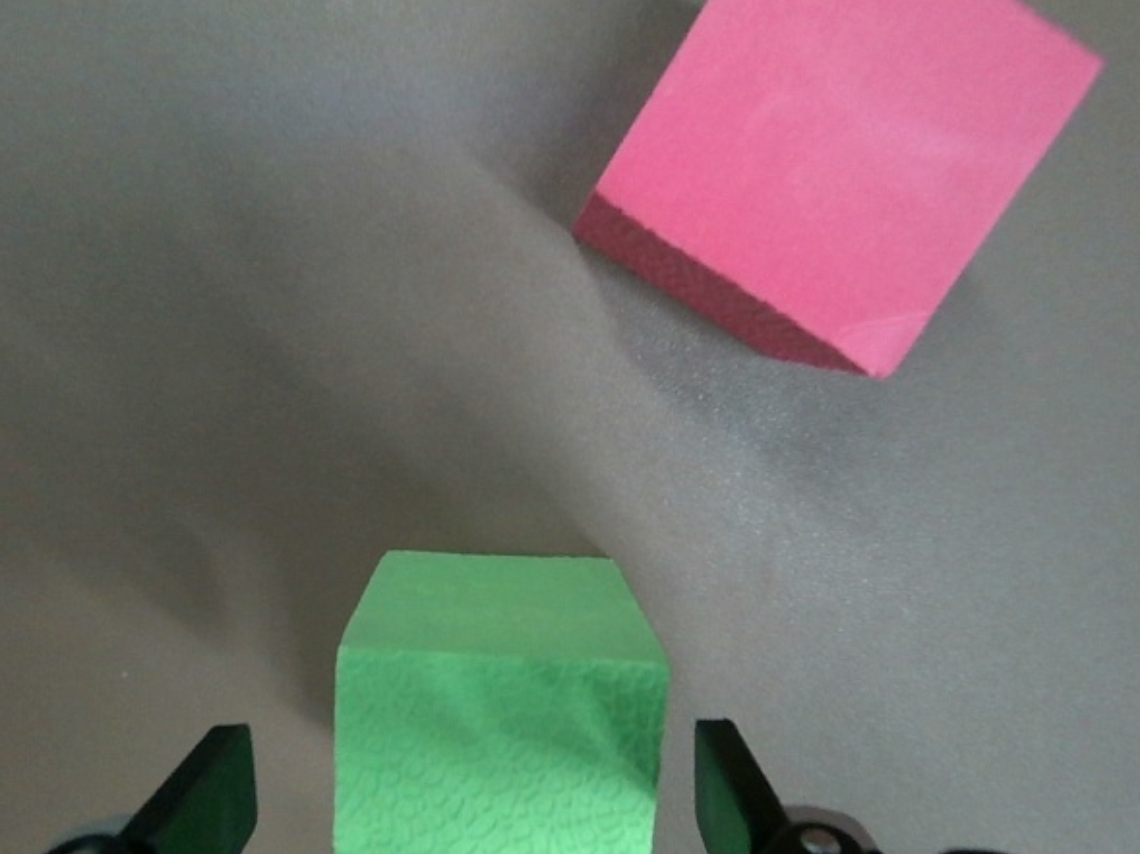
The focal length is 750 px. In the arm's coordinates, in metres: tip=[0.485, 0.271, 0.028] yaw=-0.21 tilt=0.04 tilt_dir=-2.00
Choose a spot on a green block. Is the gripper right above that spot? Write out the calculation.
Green block: pixel (494, 756)
Where the gripper would land: (475, 730)
Gap right in the image ≈ 0.005 m
Gap up in the image ≈ 0.008 m, ignoring height (the point only appears below the landing spot because of the viewpoint)
Image right, in the arm's axes = (cos(yaw), sin(yaw)) = (cos(-0.21), sin(-0.21)) = (0.978, -0.208)
Image up, in the arm's axes = (-sin(yaw), cos(yaw)) = (0.208, 0.978)
Move = gap right · image right + gap up · image up = 0.005 · (0.978, -0.208) + 0.008 · (0.208, 0.978) = (0.007, 0.007) m
New position = tip + move = (0.485, 0.271) + (0.007, 0.007) = (0.492, 0.278) m
Distance to move = √(0.007² + 0.007²) = 0.010 m
Lined up (within 0.02 m)? 0.010 < 0.02, so yes
